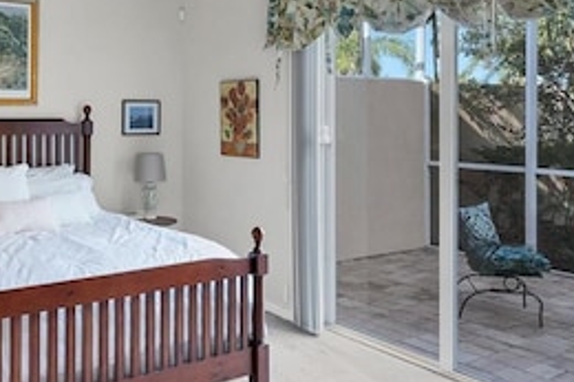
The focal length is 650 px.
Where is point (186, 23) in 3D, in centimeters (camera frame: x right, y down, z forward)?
(-87, -145, 545)

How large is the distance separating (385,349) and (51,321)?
232 centimetres

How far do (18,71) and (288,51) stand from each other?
198 cm

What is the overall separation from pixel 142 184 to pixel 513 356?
9.24 feet

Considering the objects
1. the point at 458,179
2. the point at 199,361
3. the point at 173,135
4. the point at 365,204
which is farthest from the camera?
the point at 173,135

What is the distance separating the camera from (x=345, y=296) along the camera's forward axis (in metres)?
4.73

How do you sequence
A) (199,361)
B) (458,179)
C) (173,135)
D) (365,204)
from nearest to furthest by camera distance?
1. (199,361)
2. (458,179)
3. (365,204)
4. (173,135)

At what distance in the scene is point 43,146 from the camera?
15.1 ft

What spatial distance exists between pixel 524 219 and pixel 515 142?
40cm

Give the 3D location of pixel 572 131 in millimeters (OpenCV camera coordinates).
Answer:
(1336, -318, 3521)

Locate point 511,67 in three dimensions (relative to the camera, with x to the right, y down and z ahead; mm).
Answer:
(1126, -666, 3662)

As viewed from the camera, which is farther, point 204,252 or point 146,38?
point 146,38

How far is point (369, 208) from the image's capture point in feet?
15.1

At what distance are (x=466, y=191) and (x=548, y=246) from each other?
0.46 metres

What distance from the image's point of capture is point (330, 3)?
4.10 m

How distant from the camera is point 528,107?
3.65 metres

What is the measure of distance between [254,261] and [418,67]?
5.22 ft

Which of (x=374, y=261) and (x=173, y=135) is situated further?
(x=173, y=135)

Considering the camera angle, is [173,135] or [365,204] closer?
[365,204]

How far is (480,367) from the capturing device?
3.99 metres

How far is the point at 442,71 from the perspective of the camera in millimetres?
3893

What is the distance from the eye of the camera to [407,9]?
3712mm

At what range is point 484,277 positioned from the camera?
396cm
